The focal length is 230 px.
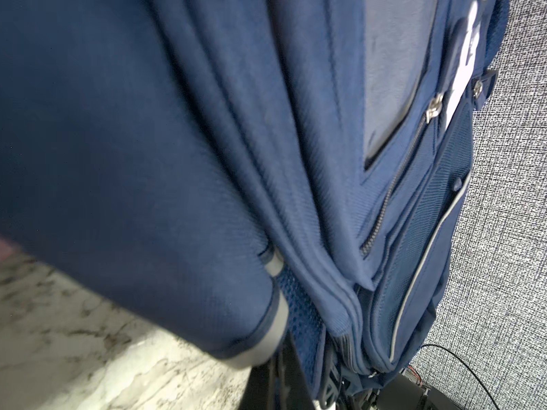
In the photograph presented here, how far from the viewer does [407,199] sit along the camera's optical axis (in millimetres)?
121

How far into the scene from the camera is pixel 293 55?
0.051 metres

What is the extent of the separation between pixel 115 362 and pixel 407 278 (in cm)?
16.9

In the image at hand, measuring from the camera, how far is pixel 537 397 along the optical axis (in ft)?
1.588

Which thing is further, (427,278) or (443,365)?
(443,365)

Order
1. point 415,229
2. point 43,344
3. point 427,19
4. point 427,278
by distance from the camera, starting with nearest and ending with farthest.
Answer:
point 43,344
point 427,19
point 415,229
point 427,278

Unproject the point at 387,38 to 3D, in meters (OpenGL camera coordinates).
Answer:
(0.039, 0.054, -0.080)

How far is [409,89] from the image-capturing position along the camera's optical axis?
0.099 m

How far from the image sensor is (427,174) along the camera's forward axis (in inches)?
5.14

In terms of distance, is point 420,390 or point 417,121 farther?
point 420,390

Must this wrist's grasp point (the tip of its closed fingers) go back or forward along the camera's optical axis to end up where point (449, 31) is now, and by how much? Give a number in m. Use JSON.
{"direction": "forward", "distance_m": 0.019}

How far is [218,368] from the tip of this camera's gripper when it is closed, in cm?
4.8

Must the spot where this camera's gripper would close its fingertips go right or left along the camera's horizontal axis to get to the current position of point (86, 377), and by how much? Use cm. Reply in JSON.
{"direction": "left", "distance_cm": 6.0}

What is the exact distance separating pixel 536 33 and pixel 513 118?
0.131 metres

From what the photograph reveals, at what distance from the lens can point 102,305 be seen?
73mm

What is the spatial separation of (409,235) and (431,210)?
3.9cm

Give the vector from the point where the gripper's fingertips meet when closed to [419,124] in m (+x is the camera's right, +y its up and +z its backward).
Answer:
(0.074, 0.088, -0.019)

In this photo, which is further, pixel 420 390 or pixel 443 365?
pixel 443 365

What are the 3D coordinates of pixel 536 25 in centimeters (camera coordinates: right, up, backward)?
(45.9, 29.5, -41.4)

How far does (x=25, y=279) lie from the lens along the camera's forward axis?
5.9 centimetres

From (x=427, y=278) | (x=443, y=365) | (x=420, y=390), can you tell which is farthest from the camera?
(x=443, y=365)

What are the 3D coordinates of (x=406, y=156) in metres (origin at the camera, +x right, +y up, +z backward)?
(0.063, 0.022, -0.110)

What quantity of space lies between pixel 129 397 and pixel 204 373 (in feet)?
0.117

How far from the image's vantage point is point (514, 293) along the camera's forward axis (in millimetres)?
485

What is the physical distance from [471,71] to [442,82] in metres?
0.044

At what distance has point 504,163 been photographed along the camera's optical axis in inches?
18.43
